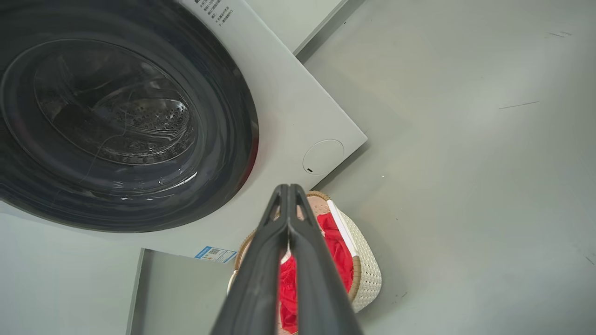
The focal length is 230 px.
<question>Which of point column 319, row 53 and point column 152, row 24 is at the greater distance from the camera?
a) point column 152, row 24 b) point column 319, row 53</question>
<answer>b</answer>
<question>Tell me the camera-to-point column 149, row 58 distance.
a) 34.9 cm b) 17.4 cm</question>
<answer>a</answer>
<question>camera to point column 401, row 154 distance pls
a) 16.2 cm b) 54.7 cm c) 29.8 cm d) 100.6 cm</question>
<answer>b</answer>
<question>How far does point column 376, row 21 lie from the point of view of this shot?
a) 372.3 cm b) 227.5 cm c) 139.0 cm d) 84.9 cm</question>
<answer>d</answer>
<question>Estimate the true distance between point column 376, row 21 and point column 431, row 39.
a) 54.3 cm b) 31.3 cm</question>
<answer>b</answer>
